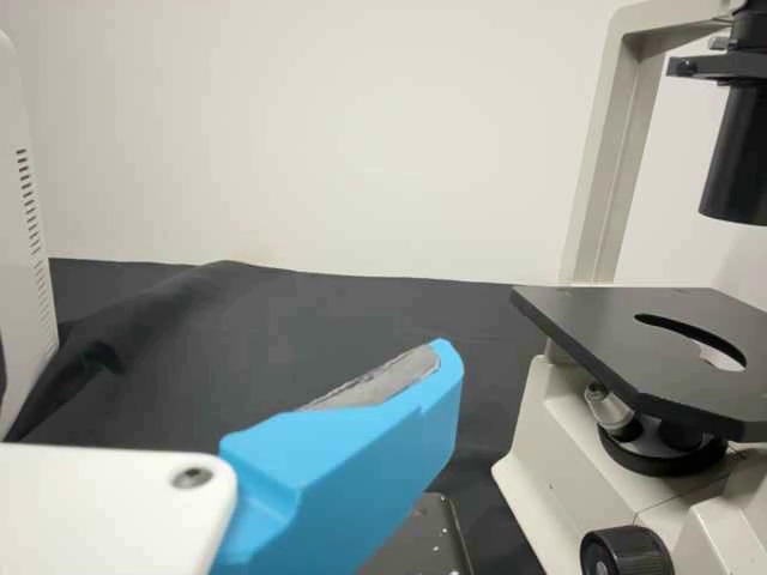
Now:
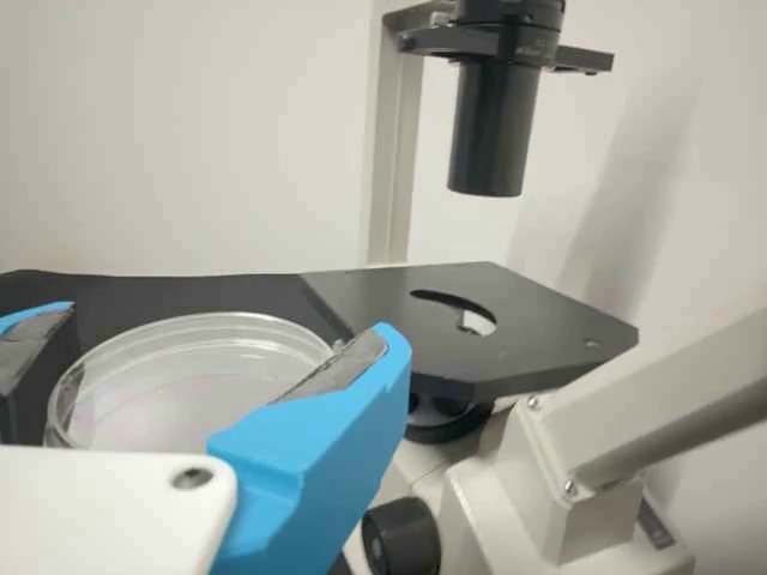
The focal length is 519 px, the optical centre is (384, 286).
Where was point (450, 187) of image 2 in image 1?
[702, 211]
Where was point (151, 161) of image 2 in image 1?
[337, 170]
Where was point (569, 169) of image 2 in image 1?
out of view
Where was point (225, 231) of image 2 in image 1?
[394, 237]
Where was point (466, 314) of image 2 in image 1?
[702, 346]
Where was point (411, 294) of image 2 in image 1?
[636, 317]
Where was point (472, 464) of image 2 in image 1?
[717, 504]
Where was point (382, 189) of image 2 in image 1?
[597, 209]
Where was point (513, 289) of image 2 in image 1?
[749, 323]
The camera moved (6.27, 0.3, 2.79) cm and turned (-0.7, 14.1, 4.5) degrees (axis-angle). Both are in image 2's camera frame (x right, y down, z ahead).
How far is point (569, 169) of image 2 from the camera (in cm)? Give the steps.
Match in image 1: out of view, so can't triangulate
Estimated depth ≈ 52.8 cm
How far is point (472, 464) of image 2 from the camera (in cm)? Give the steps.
Match in image 1: (717, 504)
Lens distortion: small
Corrected for the turn = (717, 504) rotated by (0.7, -14.1, -4.5) degrees = (571, 453)
Parallax in x = 571 − 472 = 99 px
Pixels from centre = 571 − 384 = 187 px
Depth = (focal length × move right − pixels from centre × move ahead) / parallax = (519 × 6.27 − 187 × 2.79) / 99 = (3254.13 − 521.73) / 99 = 2732.4 / 99 = 27.6 cm
